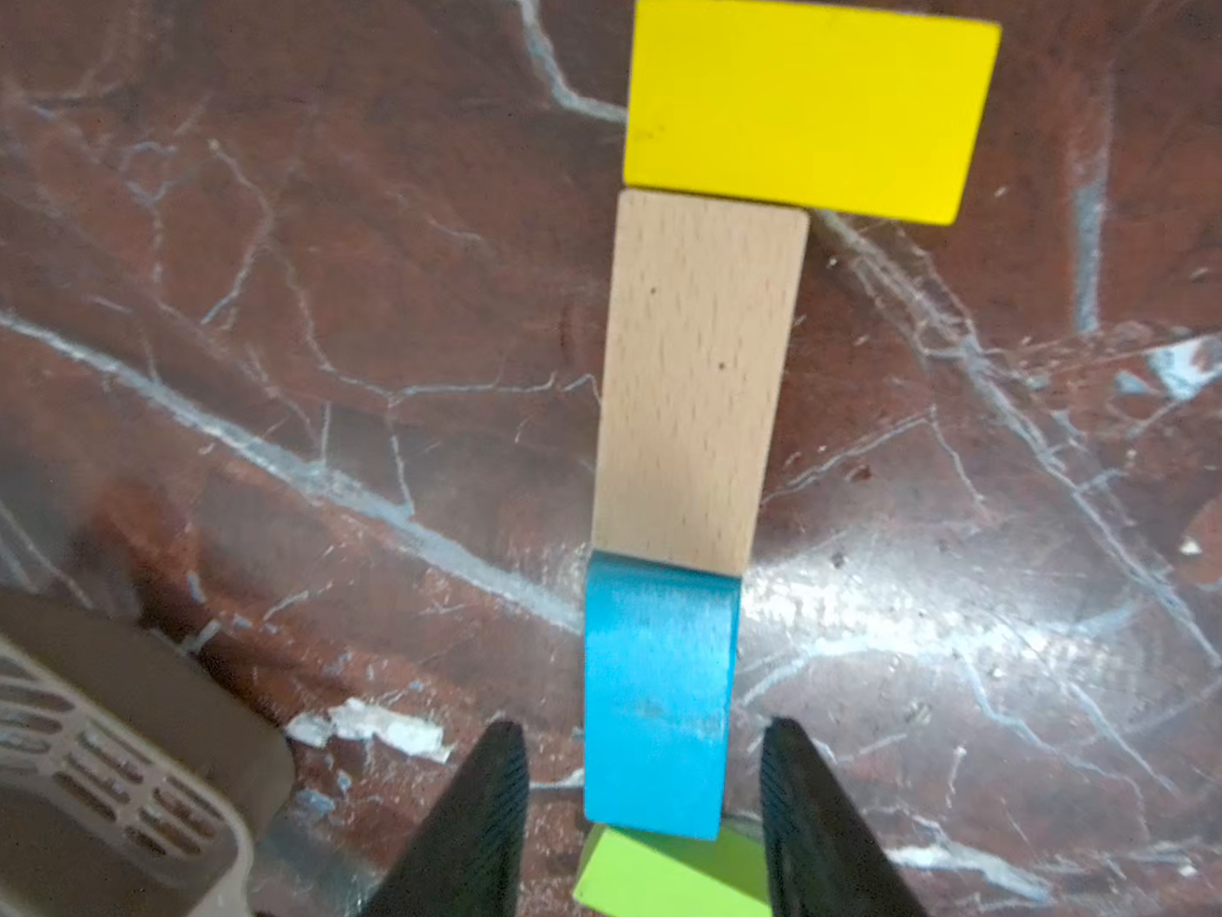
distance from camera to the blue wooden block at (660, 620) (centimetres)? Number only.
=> 11.0
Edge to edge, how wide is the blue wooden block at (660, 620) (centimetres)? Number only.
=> 2.9
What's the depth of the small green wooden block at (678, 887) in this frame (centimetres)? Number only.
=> 13.3
